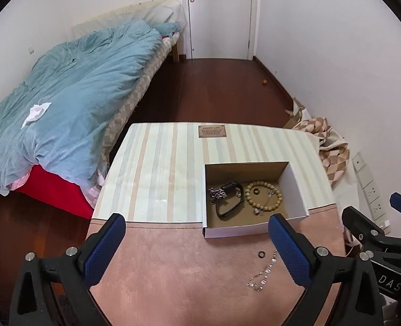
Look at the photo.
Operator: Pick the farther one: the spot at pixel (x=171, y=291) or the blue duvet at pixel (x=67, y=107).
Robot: the blue duvet at pixel (x=67, y=107)
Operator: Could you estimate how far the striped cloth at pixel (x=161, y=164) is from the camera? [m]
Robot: 0.404 metres
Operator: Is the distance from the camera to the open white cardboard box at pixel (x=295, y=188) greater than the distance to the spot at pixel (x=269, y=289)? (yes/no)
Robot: yes
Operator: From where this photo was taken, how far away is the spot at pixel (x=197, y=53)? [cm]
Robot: 204.7 centimetres
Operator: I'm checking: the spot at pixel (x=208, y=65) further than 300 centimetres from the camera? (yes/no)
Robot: no
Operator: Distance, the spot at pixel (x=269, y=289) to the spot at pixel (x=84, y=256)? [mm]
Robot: 304 millimetres
